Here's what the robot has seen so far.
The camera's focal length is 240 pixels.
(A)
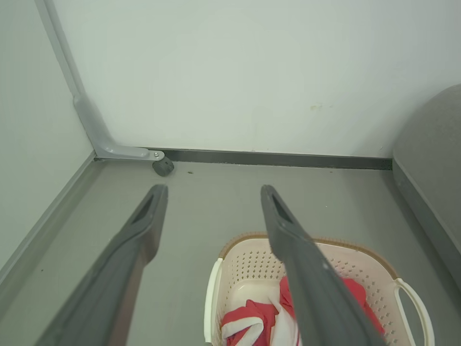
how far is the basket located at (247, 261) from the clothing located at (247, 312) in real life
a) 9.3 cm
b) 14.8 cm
a) 9.3 cm
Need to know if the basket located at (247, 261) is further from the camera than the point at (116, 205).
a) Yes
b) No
b) No
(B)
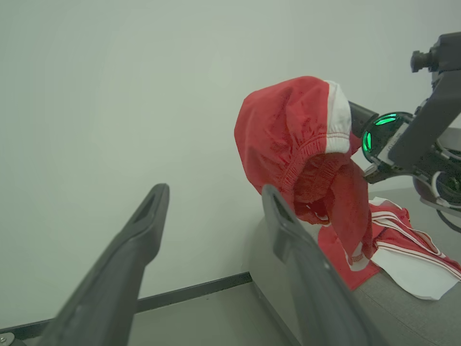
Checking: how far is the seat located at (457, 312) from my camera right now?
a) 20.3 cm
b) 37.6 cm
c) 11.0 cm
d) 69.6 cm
b) 37.6 cm
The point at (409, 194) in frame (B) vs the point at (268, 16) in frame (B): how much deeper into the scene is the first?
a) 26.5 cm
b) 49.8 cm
a) 26.5 cm
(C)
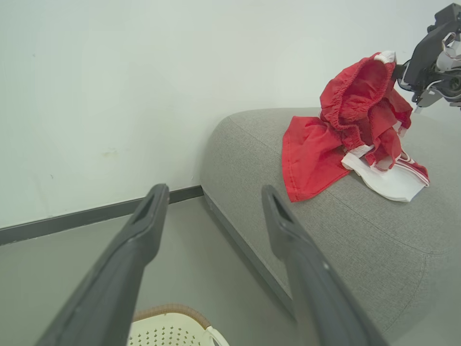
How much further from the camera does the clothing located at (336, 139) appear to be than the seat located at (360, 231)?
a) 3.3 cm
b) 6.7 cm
b) 6.7 cm
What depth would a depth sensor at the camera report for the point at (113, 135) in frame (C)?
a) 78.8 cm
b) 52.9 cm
b) 52.9 cm
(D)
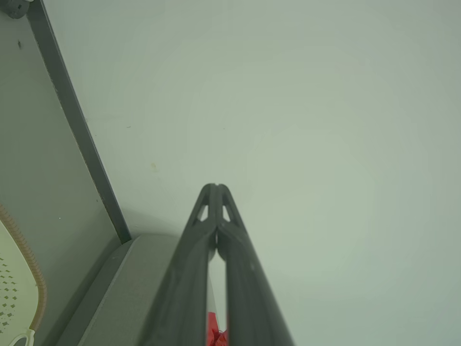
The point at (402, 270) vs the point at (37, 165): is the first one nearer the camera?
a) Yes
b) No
b) No
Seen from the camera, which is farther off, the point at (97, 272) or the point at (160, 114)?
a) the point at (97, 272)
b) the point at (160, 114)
a) the point at (97, 272)
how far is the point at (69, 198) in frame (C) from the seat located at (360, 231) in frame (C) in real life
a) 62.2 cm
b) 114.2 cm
a) 62.2 cm
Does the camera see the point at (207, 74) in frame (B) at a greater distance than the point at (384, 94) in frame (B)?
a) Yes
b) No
b) No
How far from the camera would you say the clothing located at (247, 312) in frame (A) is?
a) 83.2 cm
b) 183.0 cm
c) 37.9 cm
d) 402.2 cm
c) 37.9 cm
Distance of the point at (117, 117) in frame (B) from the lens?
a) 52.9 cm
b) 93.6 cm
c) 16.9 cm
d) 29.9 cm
a) 52.9 cm
